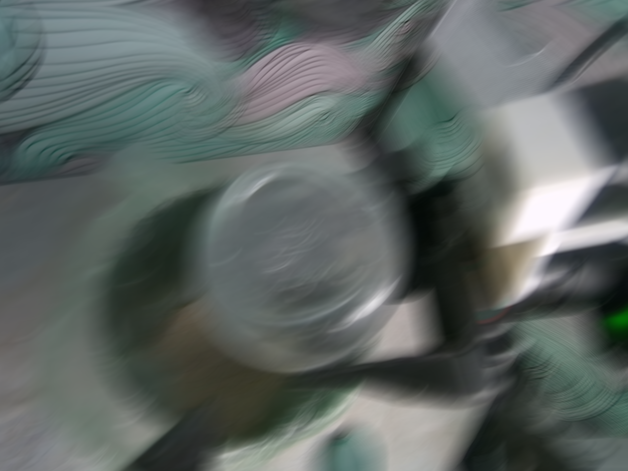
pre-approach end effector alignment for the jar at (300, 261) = 20 mm to the left; 38 mm up.
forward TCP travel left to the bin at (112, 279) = 90 mm.
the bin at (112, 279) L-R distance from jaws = 154 mm to the left.
